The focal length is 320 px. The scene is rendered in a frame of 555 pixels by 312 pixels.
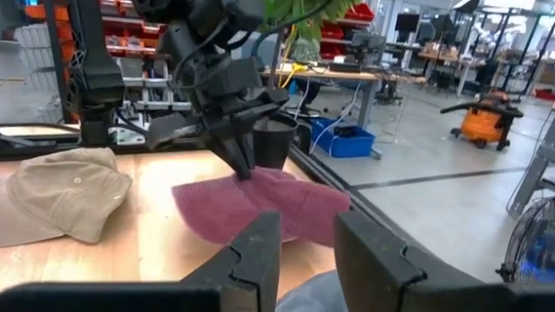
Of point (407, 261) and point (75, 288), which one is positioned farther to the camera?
point (407, 261)

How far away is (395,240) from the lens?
7.8cm

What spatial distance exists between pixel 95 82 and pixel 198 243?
1.112 feet

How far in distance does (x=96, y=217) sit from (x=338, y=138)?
2.46m

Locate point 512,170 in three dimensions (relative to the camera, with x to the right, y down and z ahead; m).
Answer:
(2.174, 0.132, 2.908)

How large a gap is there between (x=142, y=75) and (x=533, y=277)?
2189 millimetres

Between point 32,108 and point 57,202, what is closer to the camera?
point 57,202

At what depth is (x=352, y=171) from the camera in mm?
2539

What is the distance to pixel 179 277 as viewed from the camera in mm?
336

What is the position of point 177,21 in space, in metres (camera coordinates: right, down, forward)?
(-0.119, -0.158, 0.374)

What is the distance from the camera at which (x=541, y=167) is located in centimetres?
202.4

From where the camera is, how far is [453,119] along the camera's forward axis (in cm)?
439.6

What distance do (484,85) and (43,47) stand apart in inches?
211.19

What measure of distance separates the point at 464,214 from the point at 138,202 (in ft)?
7.20

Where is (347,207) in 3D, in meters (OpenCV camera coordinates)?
(0.081, 0.059, 0.363)

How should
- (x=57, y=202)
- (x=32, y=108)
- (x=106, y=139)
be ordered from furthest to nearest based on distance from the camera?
1. (x=32, y=108)
2. (x=106, y=139)
3. (x=57, y=202)

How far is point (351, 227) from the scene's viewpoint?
0.284ft

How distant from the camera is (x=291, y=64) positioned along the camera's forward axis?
2.34m

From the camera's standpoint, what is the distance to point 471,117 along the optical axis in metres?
3.35

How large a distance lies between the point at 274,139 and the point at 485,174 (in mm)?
2878

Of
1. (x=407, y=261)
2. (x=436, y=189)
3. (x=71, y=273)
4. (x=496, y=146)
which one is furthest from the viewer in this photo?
(x=496, y=146)

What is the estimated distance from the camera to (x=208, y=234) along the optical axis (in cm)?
37.7

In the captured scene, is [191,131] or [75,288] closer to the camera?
[75,288]
